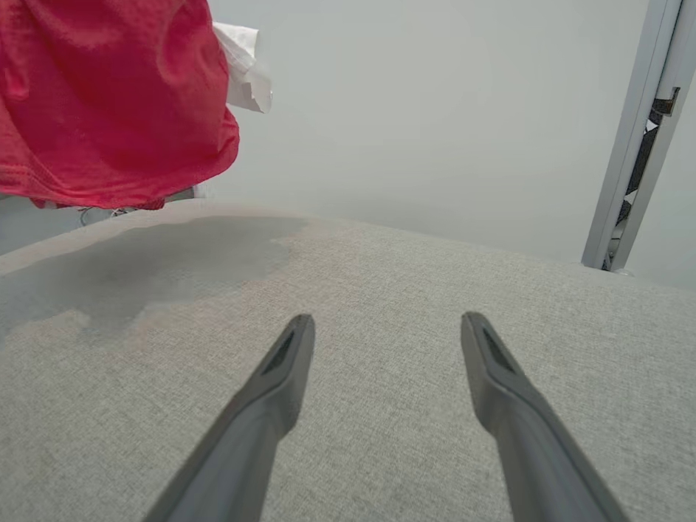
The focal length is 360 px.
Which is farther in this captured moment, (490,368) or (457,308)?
(457,308)

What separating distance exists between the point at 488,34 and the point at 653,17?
163 millimetres

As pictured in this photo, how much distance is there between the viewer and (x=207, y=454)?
0.065 meters

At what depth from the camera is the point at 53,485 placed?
15.9cm

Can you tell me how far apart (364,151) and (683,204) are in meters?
0.412

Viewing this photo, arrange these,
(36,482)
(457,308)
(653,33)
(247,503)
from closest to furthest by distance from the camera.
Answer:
(247,503) < (36,482) < (457,308) < (653,33)

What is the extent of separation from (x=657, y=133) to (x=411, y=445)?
0.417 m

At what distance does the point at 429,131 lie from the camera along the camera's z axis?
0.492 meters

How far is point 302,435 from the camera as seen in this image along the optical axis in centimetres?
17.0

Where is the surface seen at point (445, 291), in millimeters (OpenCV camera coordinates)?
(71, 23, 263)

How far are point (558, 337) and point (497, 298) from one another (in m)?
0.049

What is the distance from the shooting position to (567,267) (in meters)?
0.281

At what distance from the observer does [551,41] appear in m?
0.375

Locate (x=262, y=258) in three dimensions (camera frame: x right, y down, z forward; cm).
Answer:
(-7.5, -0.2, 32.8)

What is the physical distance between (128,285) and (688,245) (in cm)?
55.8

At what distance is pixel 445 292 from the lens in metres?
0.261

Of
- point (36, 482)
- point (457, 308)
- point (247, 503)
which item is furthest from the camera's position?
point (457, 308)

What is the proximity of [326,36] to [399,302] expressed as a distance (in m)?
0.448

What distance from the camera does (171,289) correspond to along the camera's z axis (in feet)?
0.955

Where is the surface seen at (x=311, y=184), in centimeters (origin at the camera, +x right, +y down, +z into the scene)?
(-6.5, -13.5, 65.1)

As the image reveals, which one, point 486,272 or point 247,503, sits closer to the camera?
point 247,503

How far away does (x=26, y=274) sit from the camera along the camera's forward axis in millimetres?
335
